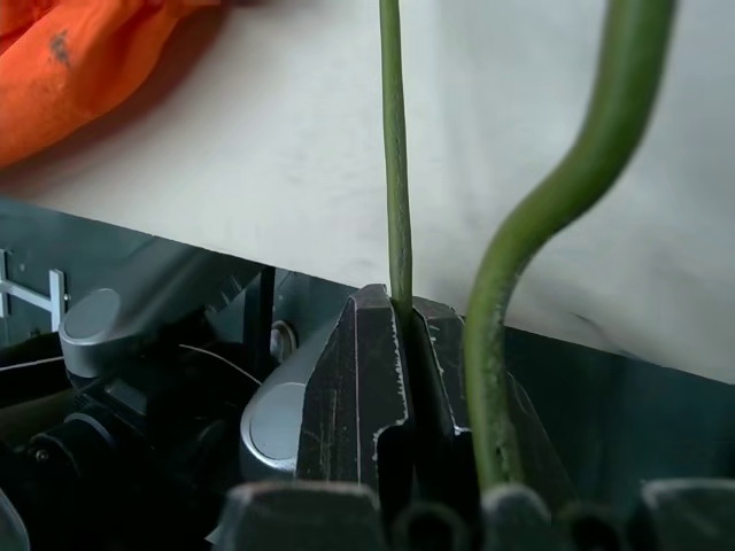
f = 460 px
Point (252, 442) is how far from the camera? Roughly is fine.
0.30 m
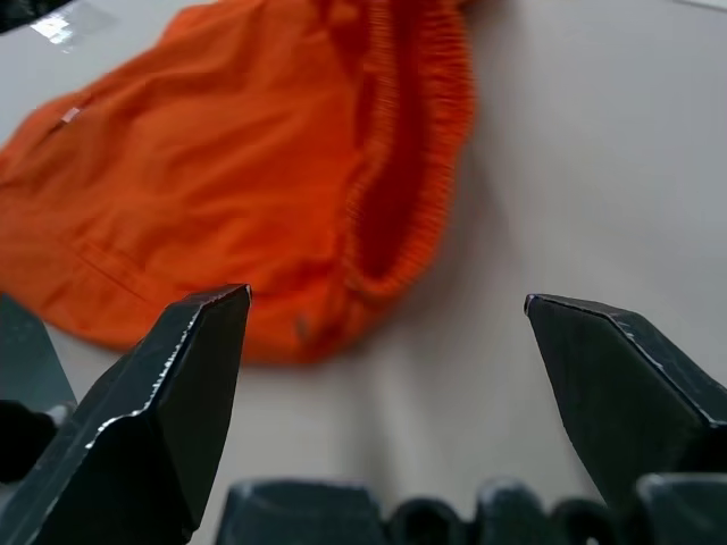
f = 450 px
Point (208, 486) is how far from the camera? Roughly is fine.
0.07 m
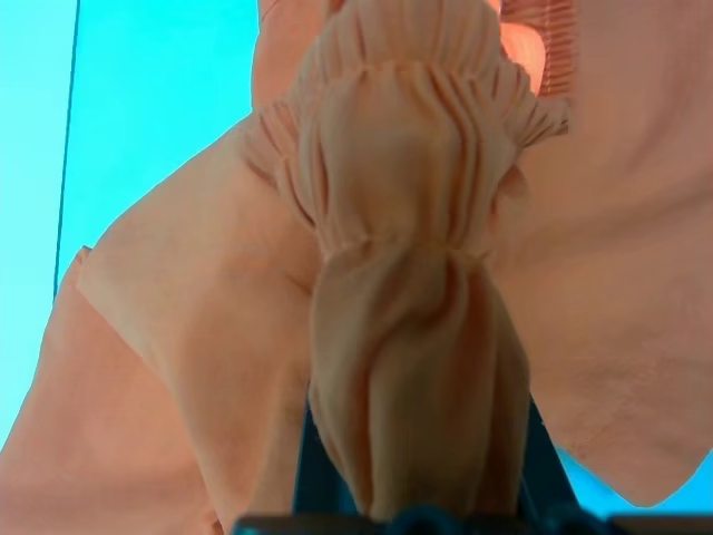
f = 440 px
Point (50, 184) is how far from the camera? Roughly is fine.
0.25 m
